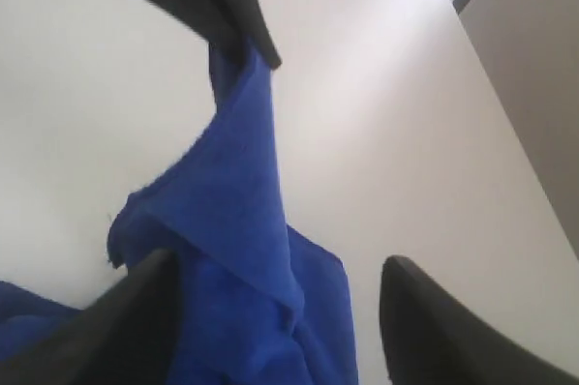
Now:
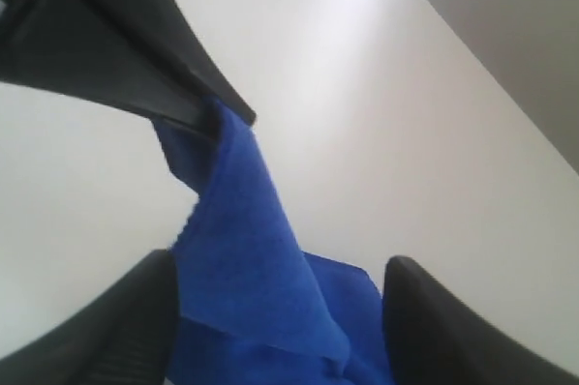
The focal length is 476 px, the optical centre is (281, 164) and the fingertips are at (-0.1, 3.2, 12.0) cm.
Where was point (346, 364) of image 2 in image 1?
[296, 322]
